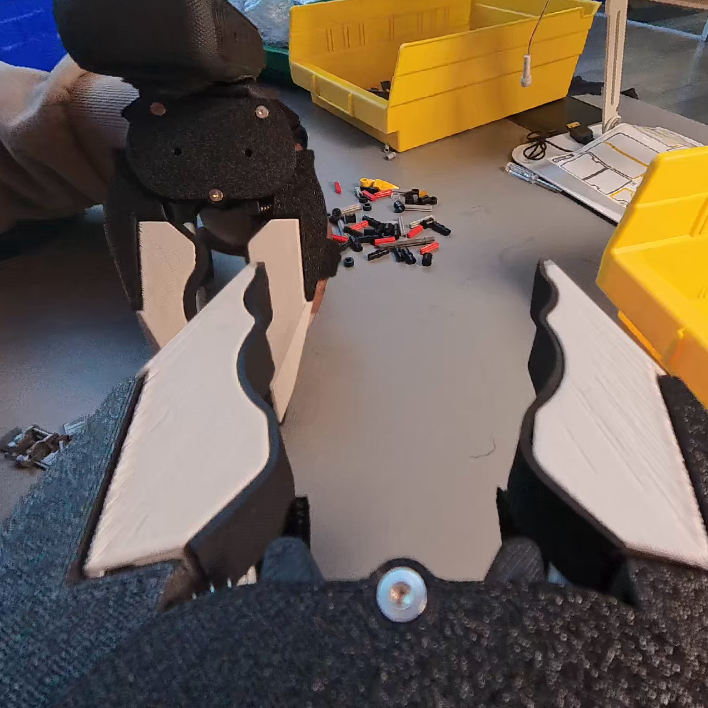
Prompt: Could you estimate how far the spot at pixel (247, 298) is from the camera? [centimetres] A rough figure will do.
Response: About 12 cm.

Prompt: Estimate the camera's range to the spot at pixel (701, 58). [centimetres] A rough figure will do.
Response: About 253 cm.

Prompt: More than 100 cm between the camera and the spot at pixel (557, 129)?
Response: No.

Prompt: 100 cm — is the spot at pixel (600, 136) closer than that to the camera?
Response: Yes.

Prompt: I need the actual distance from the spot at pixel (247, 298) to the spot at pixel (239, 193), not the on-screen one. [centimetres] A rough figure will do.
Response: About 11 cm.

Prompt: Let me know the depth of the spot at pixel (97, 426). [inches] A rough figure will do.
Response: About 3 in.

